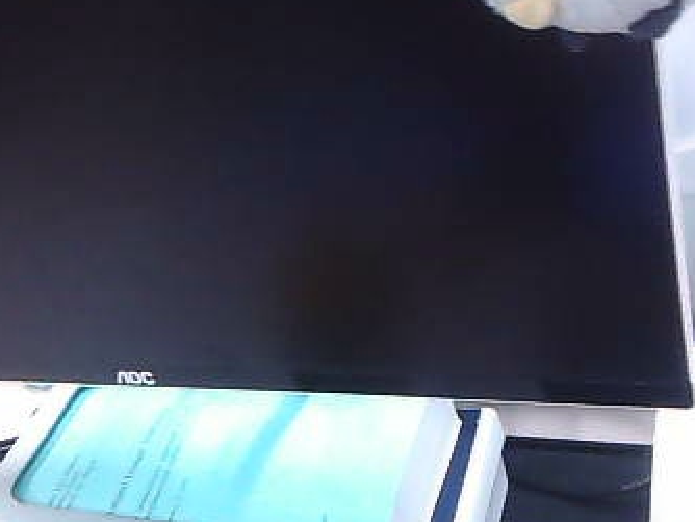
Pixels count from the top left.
The range from the camera to the surface at (98, 204) is 41 cm.
The distance from the camera to the surface at (211, 177) is 38 cm.
The distance between the camera and the surface at (42, 123) comes out to 38 cm.
A string stretched from the surface at (42, 123) to the surface at (113, 252) would measure 7 cm.
The distance between the camera and the surface at (113, 252) comes out to 42 cm.
